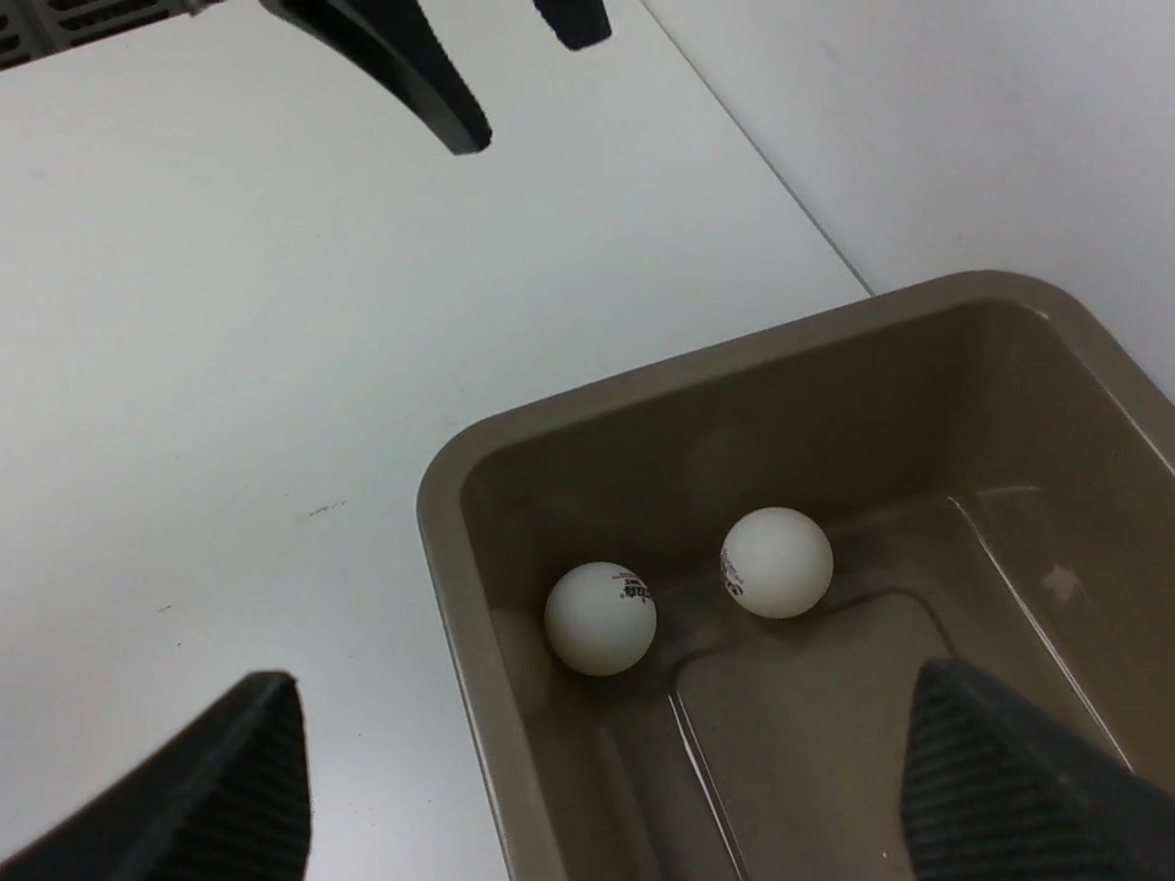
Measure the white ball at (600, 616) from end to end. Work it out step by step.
Actual size ≈ 3.8 cm
Edge pixels: (600, 562), (600, 674)
Apparent size = 674 − 562 = 112 px
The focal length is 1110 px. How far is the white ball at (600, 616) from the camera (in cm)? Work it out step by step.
Depth = focal length × actual size ÷ apparent size = 1110 × 3.8 ÷ 112 = 37.7 cm
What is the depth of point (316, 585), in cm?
44.2
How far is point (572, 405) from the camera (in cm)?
36.1
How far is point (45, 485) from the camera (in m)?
0.49
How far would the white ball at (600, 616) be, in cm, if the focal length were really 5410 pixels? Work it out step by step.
Depth = focal length × actual size ÷ apparent size = 5410 × 3.8 ÷ 112 = 183.6 cm
